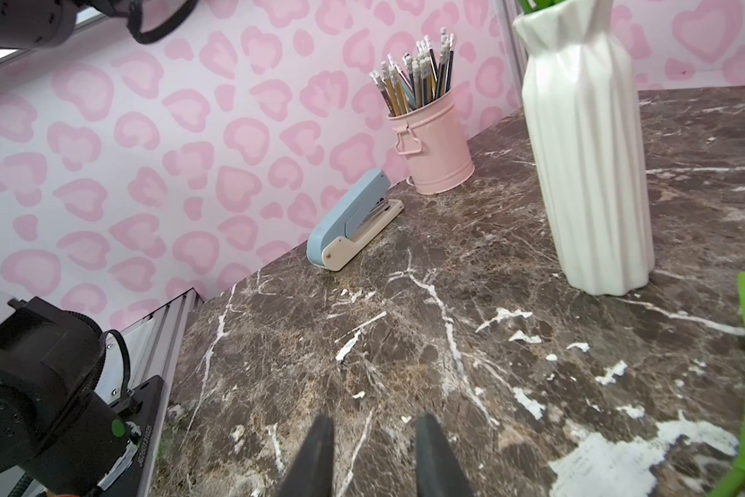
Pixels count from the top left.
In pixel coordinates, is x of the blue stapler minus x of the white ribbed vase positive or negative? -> Negative.
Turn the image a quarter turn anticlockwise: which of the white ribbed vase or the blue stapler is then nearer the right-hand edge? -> The blue stapler.
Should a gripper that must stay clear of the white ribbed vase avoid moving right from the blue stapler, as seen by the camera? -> Yes.
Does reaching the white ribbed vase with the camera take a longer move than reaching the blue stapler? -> No.
